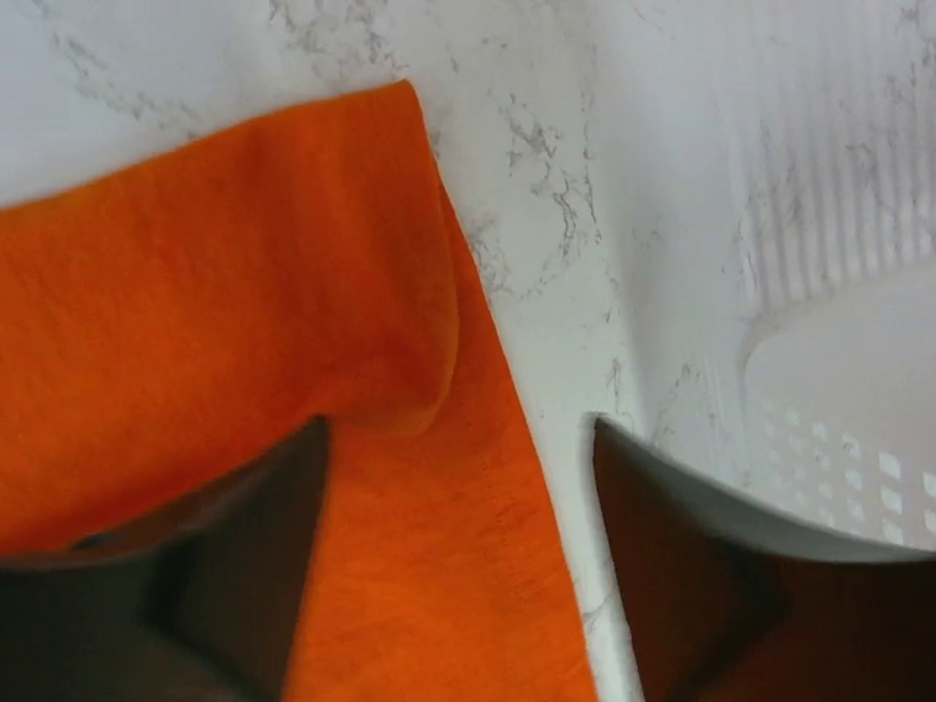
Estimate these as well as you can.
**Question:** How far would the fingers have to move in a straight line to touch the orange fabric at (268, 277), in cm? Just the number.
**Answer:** 7.3

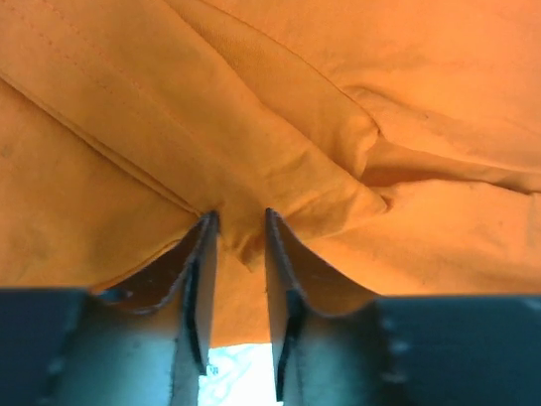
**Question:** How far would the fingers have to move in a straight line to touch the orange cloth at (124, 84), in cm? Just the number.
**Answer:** 6.5

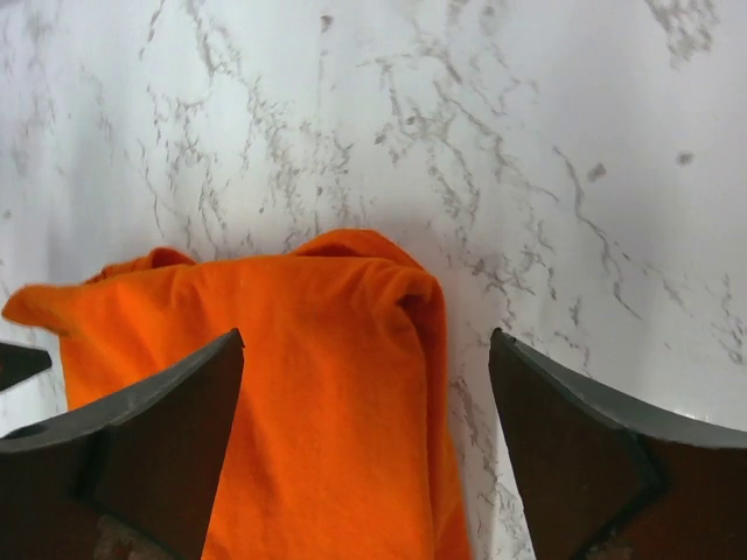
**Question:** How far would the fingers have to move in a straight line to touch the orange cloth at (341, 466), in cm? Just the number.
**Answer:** 5.6

